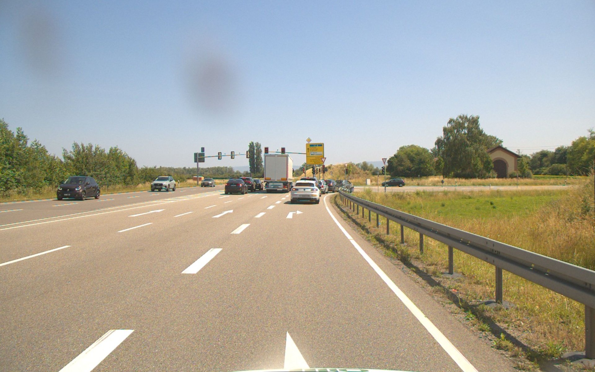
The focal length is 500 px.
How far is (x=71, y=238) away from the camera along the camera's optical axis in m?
12.7

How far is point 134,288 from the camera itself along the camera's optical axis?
7.11 meters

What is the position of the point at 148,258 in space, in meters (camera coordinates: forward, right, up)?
(9.76, -2.99, -1.39)

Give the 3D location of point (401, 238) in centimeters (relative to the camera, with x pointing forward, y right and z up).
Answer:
(1302, 257, -138)

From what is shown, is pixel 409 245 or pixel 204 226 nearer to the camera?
pixel 409 245

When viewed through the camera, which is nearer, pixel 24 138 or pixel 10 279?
pixel 10 279

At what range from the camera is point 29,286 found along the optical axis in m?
7.14

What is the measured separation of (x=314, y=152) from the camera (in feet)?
245

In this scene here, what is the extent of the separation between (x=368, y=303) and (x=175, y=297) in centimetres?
248

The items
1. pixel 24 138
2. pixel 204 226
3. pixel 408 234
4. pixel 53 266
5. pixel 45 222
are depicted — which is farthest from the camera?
pixel 24 138

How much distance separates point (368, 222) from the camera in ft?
58.9

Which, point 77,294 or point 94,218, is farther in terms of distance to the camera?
point 94,218

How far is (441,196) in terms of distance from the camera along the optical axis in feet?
224

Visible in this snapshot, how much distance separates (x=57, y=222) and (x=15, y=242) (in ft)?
18.2

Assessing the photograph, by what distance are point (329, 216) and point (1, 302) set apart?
50.6 ft

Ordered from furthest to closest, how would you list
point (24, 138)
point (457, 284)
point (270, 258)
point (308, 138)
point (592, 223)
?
point (308, 138) → point (24, 138) → point (592, 223) → point (270, 258) → point (457, 284)

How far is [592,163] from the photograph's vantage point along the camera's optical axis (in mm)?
19446

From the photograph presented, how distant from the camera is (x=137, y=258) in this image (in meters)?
9.68

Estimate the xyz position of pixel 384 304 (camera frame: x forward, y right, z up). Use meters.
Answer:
(6.21, 1.02, -1.43)

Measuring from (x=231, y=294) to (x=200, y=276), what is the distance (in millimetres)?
1376

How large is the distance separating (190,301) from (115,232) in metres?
8.62

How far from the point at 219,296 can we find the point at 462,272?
4.18 m

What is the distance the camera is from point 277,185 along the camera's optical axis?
5303 cm
